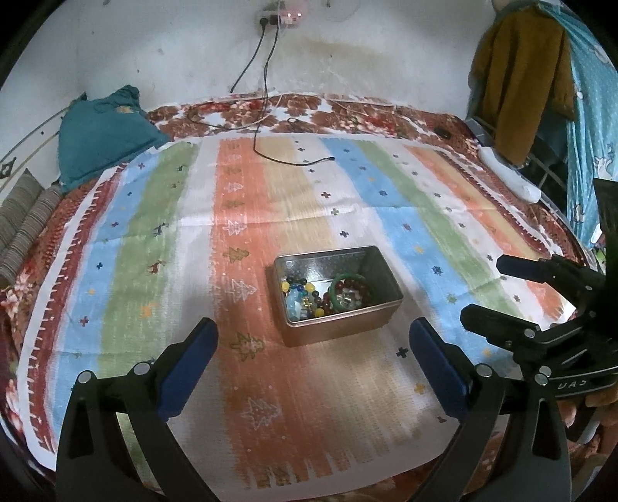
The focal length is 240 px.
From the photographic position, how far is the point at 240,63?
72.5 centimetres

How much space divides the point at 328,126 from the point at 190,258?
28.33 inches

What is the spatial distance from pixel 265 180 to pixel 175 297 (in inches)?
12.86

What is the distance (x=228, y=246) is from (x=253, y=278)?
76 mm

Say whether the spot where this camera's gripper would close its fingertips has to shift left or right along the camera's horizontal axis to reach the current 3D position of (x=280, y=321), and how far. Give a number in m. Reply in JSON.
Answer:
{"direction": "left", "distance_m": 0.038}

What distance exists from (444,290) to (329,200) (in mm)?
284

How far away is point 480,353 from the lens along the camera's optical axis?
0.278m

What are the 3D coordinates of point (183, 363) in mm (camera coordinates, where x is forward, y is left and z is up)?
(76, 51, -42)

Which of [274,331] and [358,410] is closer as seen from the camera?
[358,410]

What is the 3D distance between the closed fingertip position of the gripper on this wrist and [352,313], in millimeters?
130

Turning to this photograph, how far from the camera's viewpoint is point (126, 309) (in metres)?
0.259

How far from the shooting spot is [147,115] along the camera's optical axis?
69.9 centimetres

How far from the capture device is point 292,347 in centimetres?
27.2

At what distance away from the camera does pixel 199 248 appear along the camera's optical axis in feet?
1.158

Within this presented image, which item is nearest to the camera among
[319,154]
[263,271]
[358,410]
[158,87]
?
[358,410]

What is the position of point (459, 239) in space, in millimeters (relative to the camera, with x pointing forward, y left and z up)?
(465, -330, 35)

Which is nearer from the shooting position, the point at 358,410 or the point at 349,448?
the point at 349,448

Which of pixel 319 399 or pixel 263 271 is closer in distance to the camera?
pixel 319 399

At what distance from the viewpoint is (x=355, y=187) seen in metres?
0.530

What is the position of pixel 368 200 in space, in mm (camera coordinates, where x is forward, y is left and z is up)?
(501, -120, 120)

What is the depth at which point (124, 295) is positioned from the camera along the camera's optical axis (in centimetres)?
27.2

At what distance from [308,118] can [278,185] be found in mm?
489

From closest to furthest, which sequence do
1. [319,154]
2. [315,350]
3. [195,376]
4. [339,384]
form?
1. [195,376]
2. [339,384]
3. [315,350]
4. [319,154]

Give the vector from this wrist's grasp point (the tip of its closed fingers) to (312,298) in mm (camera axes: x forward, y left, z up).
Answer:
(186, 1, -23)

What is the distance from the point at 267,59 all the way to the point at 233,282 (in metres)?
0.968

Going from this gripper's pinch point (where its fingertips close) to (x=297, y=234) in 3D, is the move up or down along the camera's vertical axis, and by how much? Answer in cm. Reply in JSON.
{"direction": "up", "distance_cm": 7.0}

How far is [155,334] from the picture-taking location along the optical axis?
24.6 centimetres
